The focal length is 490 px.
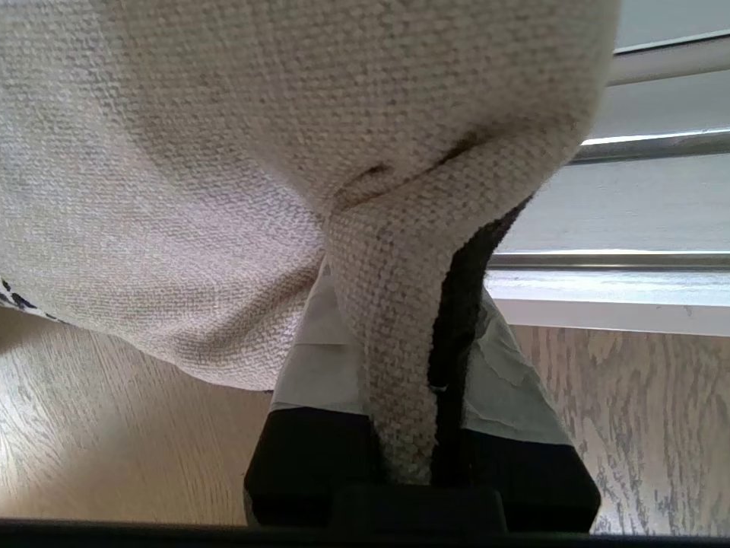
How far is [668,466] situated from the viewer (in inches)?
10.54

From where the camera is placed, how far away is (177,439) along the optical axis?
1.474 ft

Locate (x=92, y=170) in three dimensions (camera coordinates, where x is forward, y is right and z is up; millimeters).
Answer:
(100, -56, 21)

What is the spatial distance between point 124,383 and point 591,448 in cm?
39.4

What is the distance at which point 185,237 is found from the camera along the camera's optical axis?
107 mm

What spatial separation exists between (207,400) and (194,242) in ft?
1.11

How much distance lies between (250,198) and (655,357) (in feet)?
0.77

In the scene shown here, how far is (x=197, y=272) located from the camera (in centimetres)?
11.7

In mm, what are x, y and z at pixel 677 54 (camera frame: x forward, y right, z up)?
(150, 93, 66)

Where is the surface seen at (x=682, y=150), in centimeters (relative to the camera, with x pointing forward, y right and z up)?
(16.3, 10.3, 4.0)

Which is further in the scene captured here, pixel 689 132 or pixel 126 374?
pixel 126 374

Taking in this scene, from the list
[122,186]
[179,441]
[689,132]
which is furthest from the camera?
[179,441]

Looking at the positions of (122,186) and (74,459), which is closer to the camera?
(122,186)

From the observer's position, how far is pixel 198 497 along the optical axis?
46.9 cm

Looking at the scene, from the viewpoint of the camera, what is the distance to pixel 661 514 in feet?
0.92

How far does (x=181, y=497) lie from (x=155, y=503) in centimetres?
4.8

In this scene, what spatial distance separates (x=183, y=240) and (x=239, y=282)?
16 millimetres

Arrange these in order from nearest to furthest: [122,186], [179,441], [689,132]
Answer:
[122,186], [689,132], [179,441]

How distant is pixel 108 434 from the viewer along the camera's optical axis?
49.8cm

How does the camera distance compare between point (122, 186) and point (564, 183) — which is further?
point (564, 183)

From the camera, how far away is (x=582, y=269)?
19.9 cm

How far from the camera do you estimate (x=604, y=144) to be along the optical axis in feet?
0.56
